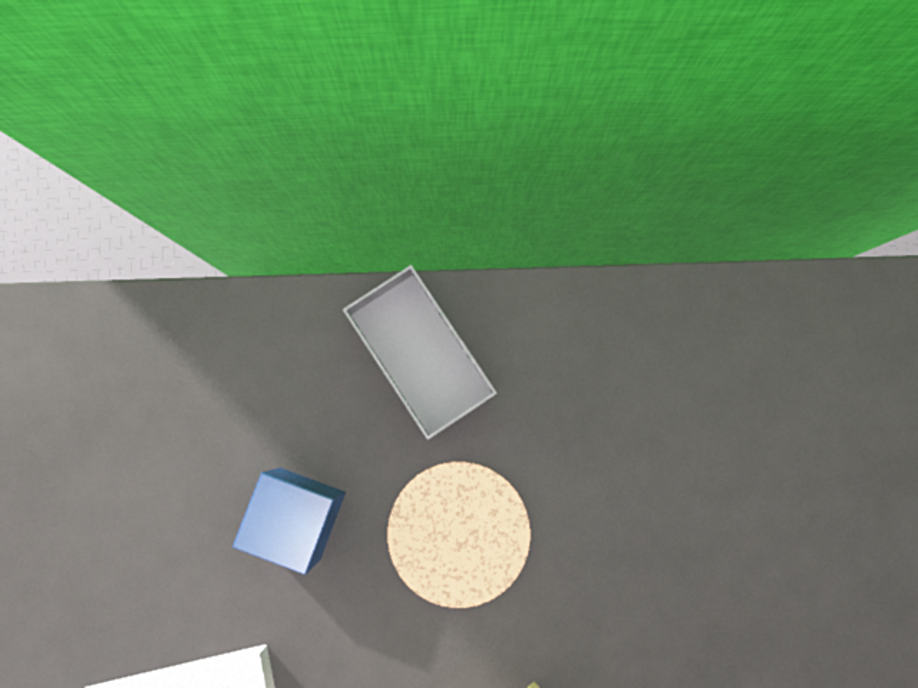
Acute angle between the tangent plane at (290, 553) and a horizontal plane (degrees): 0 deg
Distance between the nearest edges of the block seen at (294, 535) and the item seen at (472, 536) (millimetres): 32 millimetres
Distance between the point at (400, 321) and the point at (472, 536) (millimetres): 147 millimetres
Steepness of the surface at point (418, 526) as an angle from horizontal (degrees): 0 deg
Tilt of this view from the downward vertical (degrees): 7 deg
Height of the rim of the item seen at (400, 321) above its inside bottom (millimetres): 20 millimetres
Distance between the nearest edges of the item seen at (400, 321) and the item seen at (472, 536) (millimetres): 18 millimetres
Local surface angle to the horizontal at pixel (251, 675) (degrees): 0 deg
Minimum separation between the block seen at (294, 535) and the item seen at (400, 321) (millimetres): 63 millimetres
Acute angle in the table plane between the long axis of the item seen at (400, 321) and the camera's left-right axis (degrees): 56 deg
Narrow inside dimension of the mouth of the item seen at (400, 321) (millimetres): 49 millimetres
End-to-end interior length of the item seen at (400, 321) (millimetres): 95 millimetres
